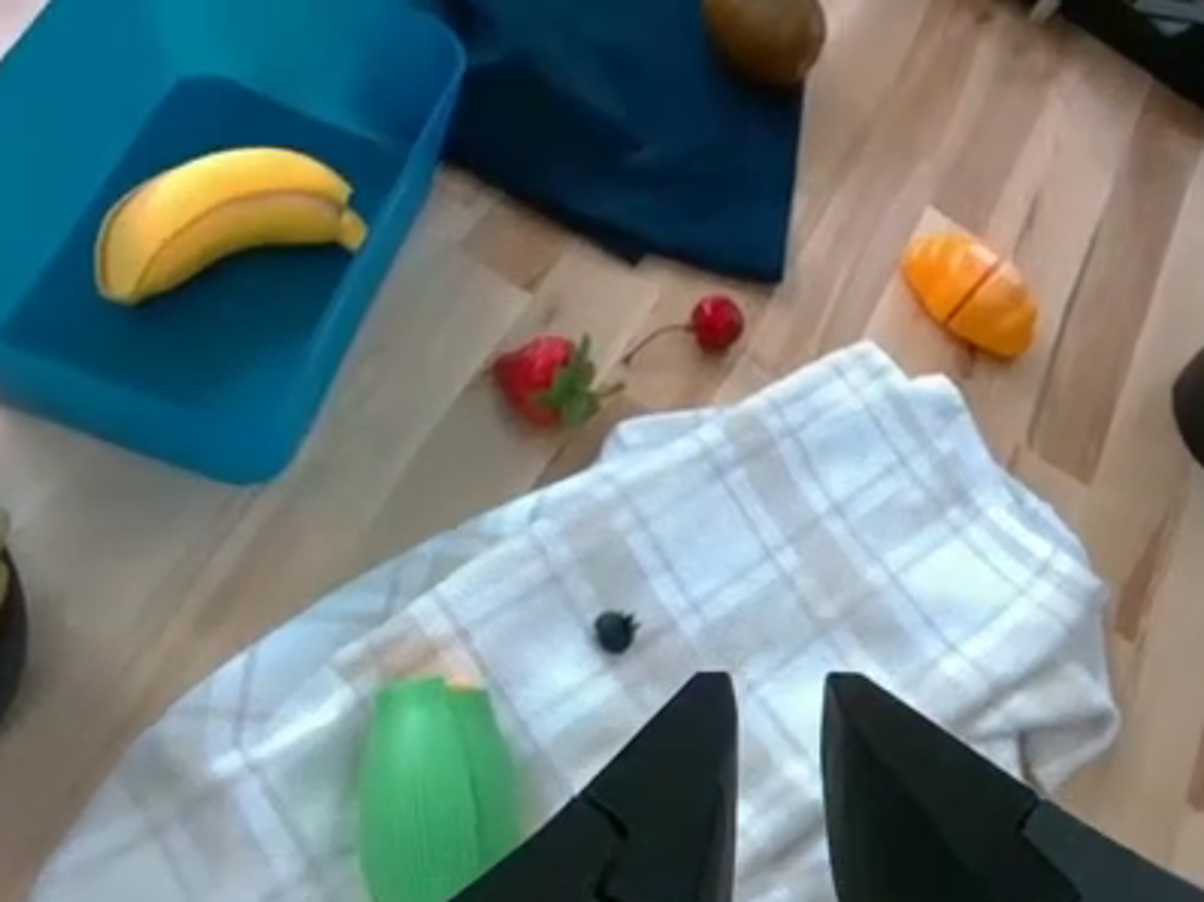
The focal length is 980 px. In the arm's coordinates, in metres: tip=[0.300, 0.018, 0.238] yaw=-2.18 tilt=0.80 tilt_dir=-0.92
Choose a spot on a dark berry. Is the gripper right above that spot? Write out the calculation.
Dark berry: pixel (615, 625)
Where the gripper would land: (518, 887)
Offset right in the image ≈ 0.024 m
Offset up in the image ≈ 0.085 m
Image right, in the arm's axes = (cos(yaw), sin(yaw)) = (cos(-2.18), sin(-2.18)) = (-0.572, -0.820)
Image up, in the arm's axes = (-sin(yaw), cos(yaw)) = (0.820, -0.572)
Move = offset right · image right + offset up · image up = 0.024 · (-0.572, -0.820) + 0.085 · (0.820, -0.572) = (0.056, -0.068) m
Target = tip + move = (0.300, 0.018) + (0.056, -0.068) = (0.356, -0.050) m
Length of the move = √(0.056² + (-0.068)²) = 0.088 m
Lined up (within 0.02 m)? 0.088 ≥ 0.02, so no
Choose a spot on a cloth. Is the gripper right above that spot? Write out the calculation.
Cloth: pixel (815, 540)
Where the gripper would land: (518, 887)
Offset right in the image ≈ 0.105 m
Offset up in the image ≈ 0.132 m
Image right, in the arm's axes = (cos(yaw), sin(yaw)) = (cos(-2.18), sin(-2.18)) = (-0.572, -0.820)
Image up, in the arm's axes = (-sin(yaw), cos(yaw)) = (0.820, -0.572)
Move = offset right · image right + offset up · image up = 0.105 · (-0.572, -0.820) + 0.132 · (0.820, -0.572) = (0.048, -0.162) m
Target = tip + move = (0.300, 0.018) + (0.048, -0.162) = (0.348, -0.144) m
Length of the move = √(0.048² + (-0.162)²) = 0.169 m
Lined up (within 0.02 m)? 0.169 ≥ 0.02, so no
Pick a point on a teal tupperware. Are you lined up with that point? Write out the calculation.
Teal tupperware: pixel (137, 86)
Where the gripper would land: (518, 887)
Offset right in the image ≈ -0.169 m
Offset up in the image ≈ 0.286 m
Image right, in the arm's axes = (cos(yaw), sin(yaw)) = (cos(-2.18), sin(-2.18)) = (-0.572, -0.820)
Image up, in the arm's axes = (-sin(yaw), cos(yaw)) = (0.820, -0.572)
Move = offset right · image right + offset up · image up = -0.169 · (-0.572, -0.820) + 0.286 · (0.820, -0.572) = (0.331, -0.025) m
Target = tip + move = (0.300, 0.018) + (0.331, -0.025) = (0.631, -0.007) m
Length of the move = √(0.331² + (-0.025)²) = 0.332 m
Lined up (within 0.02 m)? 0.332 ≥ 0.02, so no
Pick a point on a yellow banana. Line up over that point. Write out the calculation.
Yellow banana: pixel (246, 198)
Where the gripper would land: (518, 887)
Offset right in the image ≈ -0.118 m
Offset up in the image ≈ 0.229 m
Image right, in the arm's axes = (cos(yaw), sin(yaw)) = (cos(-2.18), sin(-2.18)) = (-0.572, -0.820)
Image up, in the arm's axes = (-sin(yaw), cos(yaw)) = (0.820, -0.572)
Move = offset right · image right + offset up · image up = -0.118 · (-0.572, -0.820) + 0.229 · (0.820, -0.572) = (0.255, -0.034) m
Target = tip + move = (0.300, 0.018) + (0.255, -0.034) = (0.555, -0.016) m
Length of the move = √(0.255² + (-0.034)²) = 0.257 m
Lined up already (within 0.02 m)? 0.257 ≥ 0.02, so no
